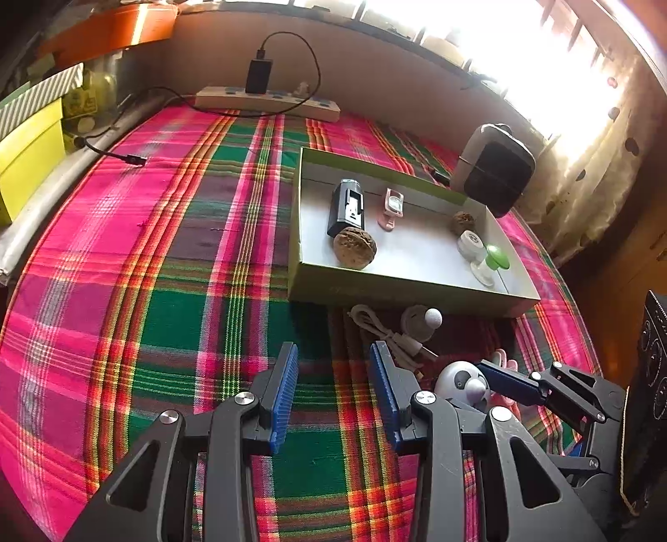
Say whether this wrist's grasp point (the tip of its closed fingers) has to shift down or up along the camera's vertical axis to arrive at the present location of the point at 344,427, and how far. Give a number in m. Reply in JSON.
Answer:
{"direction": "down", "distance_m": 0.042}

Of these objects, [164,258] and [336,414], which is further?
[164,258]

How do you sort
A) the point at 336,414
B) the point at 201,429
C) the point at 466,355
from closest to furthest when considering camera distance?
the point at 201,429, the point at 336,414, the point at 466,355

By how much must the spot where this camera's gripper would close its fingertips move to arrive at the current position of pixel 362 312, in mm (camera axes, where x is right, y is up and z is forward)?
(18, 17, 27)

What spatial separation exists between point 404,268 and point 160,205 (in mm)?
209

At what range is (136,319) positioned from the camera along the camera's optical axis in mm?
116

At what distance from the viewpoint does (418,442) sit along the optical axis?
64 millimetres

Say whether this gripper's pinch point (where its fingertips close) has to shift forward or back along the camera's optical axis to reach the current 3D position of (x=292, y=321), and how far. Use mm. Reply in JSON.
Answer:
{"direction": "forward", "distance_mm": 19}

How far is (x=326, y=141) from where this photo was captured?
32.1 cm

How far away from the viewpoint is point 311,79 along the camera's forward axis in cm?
40.2

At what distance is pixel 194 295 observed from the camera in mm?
139

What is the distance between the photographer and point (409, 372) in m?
0.094

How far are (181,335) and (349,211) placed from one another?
0.147 meters

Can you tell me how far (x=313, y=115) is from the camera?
37.2 centimetres

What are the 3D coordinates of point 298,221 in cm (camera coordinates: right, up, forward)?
(-2.1, 3.8, 15.3)

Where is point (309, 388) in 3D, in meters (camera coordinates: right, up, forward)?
(-0.013, -0.056, 0.129)

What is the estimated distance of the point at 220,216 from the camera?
18.1 centimetres

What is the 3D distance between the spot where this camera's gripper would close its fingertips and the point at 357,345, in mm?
28

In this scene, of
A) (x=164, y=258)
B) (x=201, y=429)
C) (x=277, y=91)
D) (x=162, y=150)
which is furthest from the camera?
(x=277, y=91)

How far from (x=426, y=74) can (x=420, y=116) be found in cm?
11.3

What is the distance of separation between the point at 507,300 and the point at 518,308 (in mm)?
35

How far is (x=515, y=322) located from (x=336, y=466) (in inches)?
8.95

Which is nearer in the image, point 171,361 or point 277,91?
point 171,361

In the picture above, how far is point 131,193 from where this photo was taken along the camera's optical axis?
167 mm

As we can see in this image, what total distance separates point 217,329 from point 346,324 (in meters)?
0.078

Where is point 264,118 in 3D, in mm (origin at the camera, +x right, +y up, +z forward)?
(-107, 257, 331)

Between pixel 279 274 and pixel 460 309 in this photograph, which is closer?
pixel 279 274
